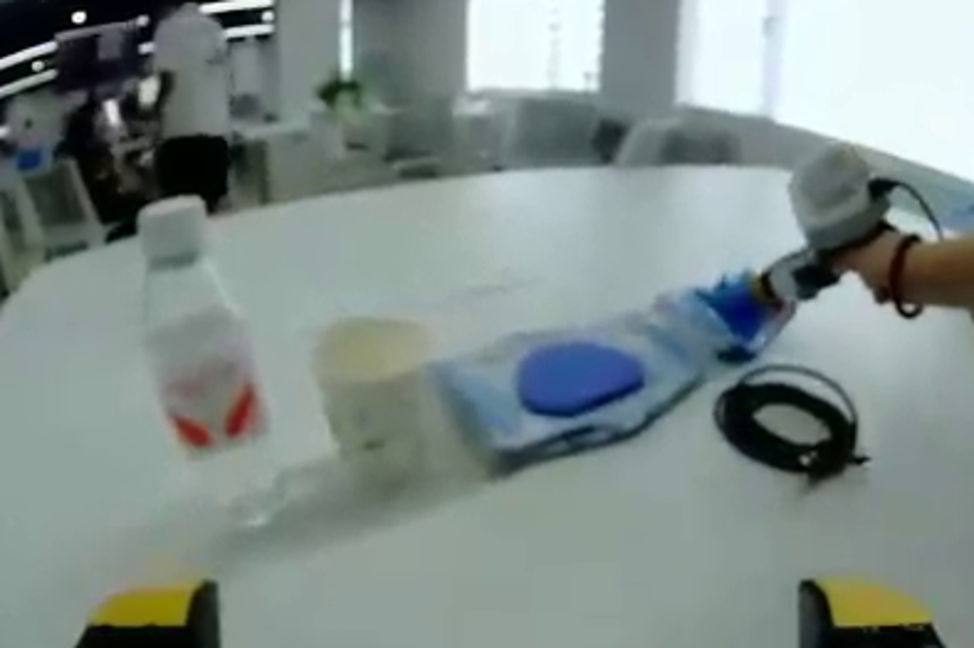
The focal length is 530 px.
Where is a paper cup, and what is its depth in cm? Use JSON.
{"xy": [372, 377], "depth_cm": 26.3}
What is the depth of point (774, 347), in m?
0.460
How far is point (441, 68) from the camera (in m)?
4.393
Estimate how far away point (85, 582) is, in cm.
20.2
